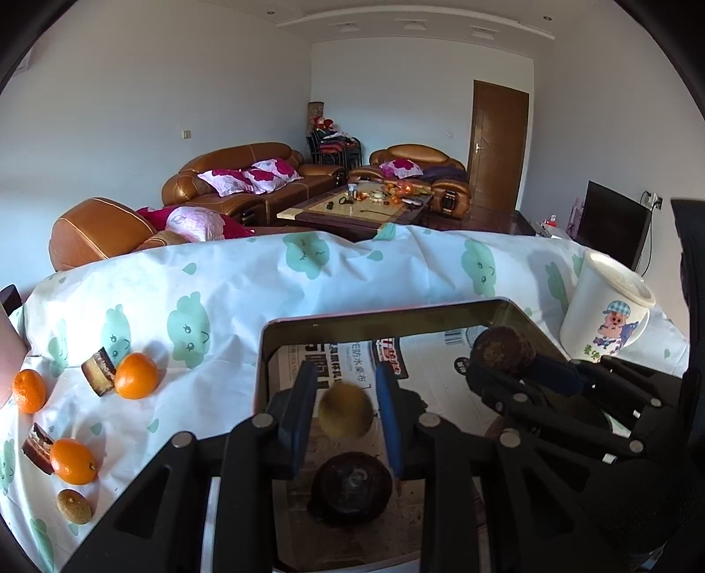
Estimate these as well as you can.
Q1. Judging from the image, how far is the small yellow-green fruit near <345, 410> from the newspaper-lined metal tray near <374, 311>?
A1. 95 mm

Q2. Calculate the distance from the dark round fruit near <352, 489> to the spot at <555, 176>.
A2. 3675 mm

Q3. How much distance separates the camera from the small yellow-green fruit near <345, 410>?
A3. 100 mm

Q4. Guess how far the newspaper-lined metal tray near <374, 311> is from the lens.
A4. 185 mm

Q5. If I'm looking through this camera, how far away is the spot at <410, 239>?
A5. 247 mm

